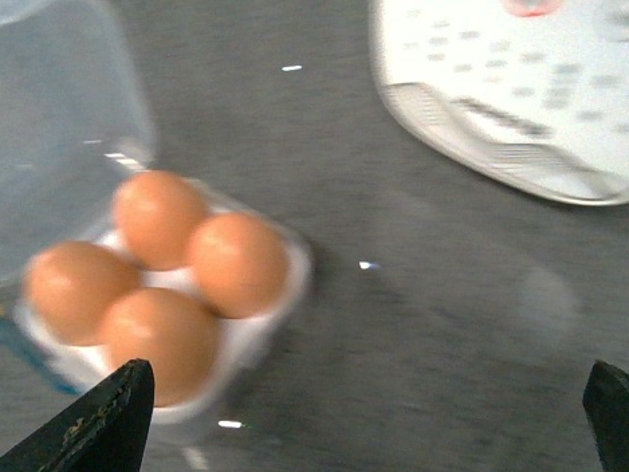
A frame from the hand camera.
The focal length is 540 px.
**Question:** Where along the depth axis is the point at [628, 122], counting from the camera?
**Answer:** approximately 206 mm

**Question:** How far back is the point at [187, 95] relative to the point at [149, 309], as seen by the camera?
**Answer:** approximately 175 mm

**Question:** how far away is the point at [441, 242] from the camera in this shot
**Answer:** approximately 271 mm

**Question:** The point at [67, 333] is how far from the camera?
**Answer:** approximately 210 mm

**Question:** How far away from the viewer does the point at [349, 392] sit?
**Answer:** approximately 225 mm

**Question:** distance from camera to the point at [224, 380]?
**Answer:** approximately 209 mm

